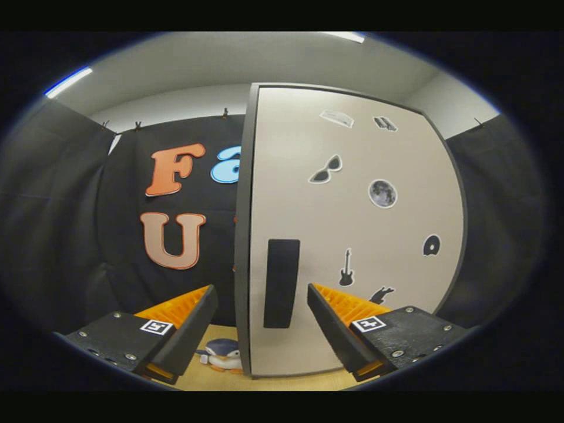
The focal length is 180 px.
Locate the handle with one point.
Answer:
(282, 283)

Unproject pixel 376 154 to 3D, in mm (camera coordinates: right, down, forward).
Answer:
(152, -104, 231)

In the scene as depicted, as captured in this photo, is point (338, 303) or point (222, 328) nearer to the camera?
point (338, 303)

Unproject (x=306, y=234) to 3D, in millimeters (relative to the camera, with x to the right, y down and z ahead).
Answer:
(31, 32, 216)

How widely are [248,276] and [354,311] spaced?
0.493ft

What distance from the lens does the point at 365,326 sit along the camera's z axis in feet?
0.205

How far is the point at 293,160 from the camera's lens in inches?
8.98

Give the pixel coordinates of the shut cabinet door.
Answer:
(351,229)

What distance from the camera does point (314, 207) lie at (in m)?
0.221

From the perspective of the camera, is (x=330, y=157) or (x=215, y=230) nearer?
(x=330, y=157)

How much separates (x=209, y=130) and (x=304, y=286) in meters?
0.920

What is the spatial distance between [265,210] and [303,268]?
94mm

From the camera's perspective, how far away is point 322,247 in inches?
8.46

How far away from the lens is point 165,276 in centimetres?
64.3

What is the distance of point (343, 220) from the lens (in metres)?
0.219

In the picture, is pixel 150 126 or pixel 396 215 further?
pixel 150 126

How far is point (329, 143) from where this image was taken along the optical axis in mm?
233

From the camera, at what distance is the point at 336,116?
0.789ft

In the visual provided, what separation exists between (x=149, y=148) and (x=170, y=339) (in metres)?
1.050
